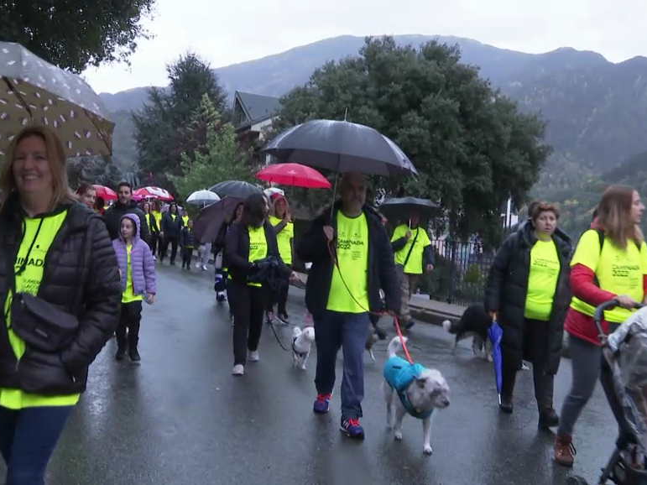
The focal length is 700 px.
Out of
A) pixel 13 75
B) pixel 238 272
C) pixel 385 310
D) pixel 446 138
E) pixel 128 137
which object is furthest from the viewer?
pixel 128 137

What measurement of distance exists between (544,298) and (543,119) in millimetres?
19036

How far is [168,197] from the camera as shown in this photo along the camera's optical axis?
2444 centimetres

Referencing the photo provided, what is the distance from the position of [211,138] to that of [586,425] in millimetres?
29873

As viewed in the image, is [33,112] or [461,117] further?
[461,117]

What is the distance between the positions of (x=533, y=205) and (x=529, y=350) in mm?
1378

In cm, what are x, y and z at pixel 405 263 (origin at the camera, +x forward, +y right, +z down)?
(1141, 133, 35)

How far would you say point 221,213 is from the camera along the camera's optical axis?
45.1 feet

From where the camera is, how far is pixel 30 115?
15.3 feet

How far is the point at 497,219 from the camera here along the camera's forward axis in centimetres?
2361

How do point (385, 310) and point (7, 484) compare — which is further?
point (385, 310)

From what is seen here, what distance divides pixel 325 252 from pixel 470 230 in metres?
17.9

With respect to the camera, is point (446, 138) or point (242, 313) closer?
point (242, 313)

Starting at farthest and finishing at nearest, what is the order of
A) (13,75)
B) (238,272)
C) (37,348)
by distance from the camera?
1. (238,272)
2. (13,75)
3. (37,348)

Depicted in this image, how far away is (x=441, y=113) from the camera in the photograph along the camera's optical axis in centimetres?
2047

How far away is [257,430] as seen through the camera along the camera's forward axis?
19.3 feet

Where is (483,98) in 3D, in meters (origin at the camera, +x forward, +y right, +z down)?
(21.91, 4.98, -4.48)

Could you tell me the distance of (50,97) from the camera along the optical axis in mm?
4286

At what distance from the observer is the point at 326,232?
223 inches

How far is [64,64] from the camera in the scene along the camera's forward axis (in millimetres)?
11149

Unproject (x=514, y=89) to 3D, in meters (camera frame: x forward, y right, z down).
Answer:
(74.00, 20.06, -16.07)

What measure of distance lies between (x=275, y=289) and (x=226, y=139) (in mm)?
24671

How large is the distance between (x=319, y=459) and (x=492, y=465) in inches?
52.8
